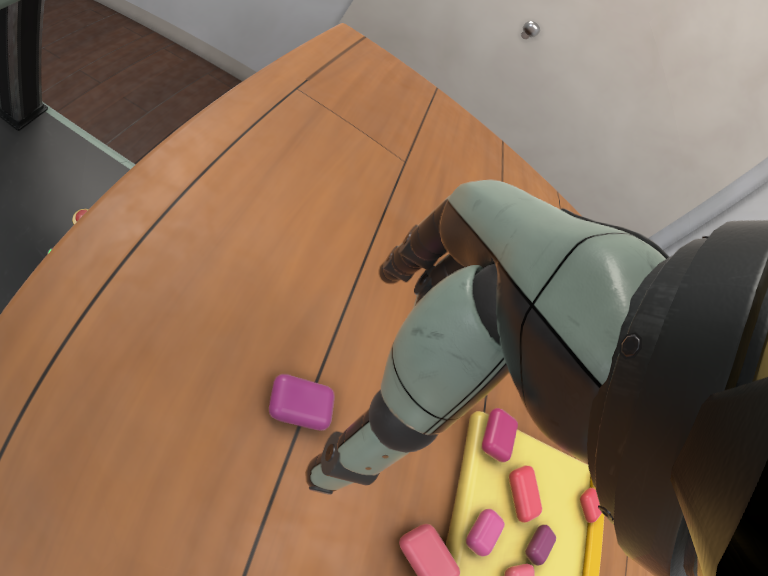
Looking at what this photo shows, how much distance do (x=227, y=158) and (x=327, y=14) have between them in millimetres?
1217

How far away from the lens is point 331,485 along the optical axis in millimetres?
136

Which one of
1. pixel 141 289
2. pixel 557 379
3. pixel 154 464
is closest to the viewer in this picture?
pixel 557 379

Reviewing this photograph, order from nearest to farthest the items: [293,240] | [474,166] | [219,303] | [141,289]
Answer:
[141,289], [219,303], [293,240], [474,166]

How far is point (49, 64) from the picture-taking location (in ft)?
3.00

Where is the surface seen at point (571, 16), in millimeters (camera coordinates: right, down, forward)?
(594, -860, 937)

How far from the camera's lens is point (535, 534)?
261 millimetres

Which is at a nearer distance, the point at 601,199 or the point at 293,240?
the point at 293,240

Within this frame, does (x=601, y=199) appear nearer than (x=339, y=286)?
No

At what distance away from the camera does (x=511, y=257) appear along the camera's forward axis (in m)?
0.08

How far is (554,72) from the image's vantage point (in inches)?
43.26

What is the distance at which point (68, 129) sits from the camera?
648 mm

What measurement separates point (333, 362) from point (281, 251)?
0.09 metres

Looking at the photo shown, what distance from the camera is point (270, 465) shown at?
8.25 inches

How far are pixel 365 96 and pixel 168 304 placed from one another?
365 millimetres

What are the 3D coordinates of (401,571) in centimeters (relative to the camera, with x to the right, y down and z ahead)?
(1.2, 19.0, 21.6)

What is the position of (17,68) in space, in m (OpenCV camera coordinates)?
(-0.748, -0.448, 0.457)

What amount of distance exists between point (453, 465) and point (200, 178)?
0.969ft

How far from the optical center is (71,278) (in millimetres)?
186

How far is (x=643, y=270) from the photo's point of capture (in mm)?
60

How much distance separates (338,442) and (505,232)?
0.09m

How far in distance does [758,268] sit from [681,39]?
4.843 ft

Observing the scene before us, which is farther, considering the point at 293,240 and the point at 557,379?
the point at 293,240
